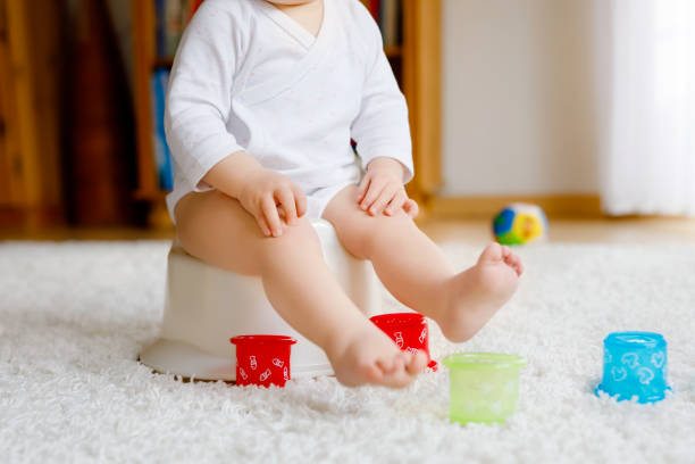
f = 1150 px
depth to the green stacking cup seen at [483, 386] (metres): 1.06
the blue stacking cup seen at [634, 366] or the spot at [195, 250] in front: blue stacking cup seen at [634, 366]
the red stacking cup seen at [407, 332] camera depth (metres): 1.25
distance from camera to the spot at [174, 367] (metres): 1.29
